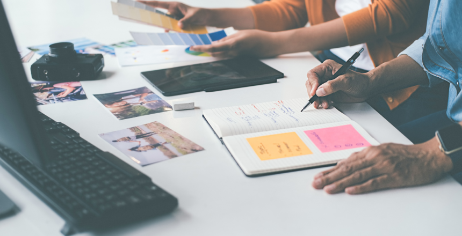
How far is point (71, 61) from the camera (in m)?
1.040
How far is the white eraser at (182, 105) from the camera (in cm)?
86.3
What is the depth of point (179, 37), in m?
1.250
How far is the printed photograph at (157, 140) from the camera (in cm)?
71.3
